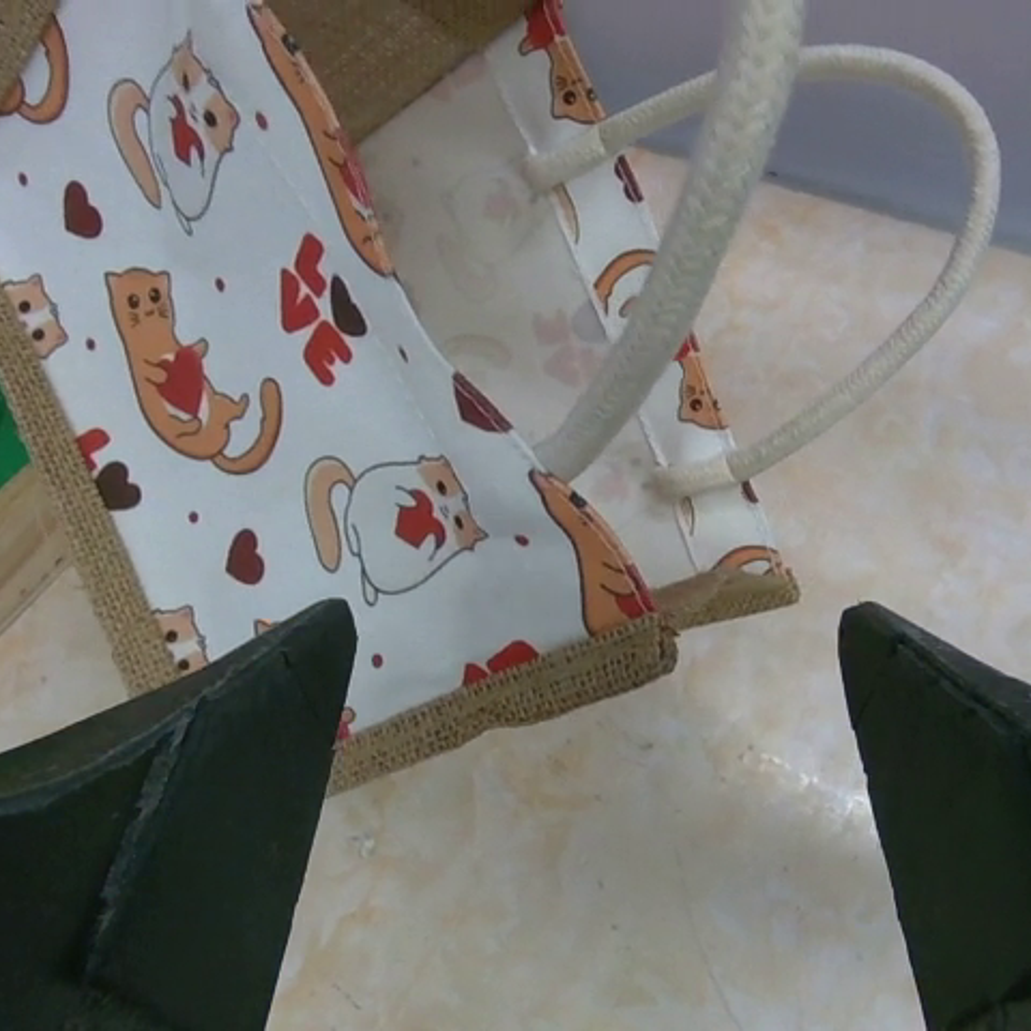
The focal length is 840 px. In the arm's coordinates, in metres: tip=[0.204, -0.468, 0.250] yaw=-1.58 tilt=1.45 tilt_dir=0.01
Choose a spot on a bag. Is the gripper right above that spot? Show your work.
Bag: pixel (129, 181)
Spot straight below the gripper: (615, 693)
Gap right in the image ~ -0.120 m
Gap up in the image ~ 0.124 m
Image right, in the arm's axes = (cos(yaw), sin(yaw)) = (cos(-1.58), sin(-1.58)) = (-0.009, -1.000)
Image up, in the arm's axes = (-sin(yaw), cos(yaw)) = (1.000, -0.009)
Move = gap right * image right + gap up * image up = -0.120 * (-0.009, -1.000) + 0.124 * (1.000, -0.009) = (0.125, 0.119) m
Target = tip + move = (0.204, -0.468) + (0.125, 0.119) = (0.329, -0.349) m
Length of the move = sqrt(0.125**2 + 0.119**2) = 0.173 m
Lined up (within 0.02 m)? 0.173 >= 0.02, so no
